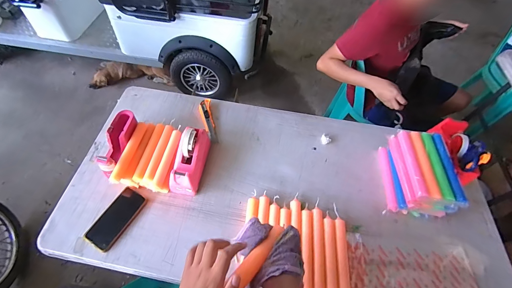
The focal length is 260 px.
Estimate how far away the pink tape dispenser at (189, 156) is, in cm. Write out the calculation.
Edges: (200, 128), (181, 194)
Actual size ~ 19.4 cm
Size in the image = sqrt((200 - 181)**2 + (194 - 128)**2) = 69 px
Depth = focal length * actual size / size in the image = 260 * 19.4 / 69 = 73.1 cm
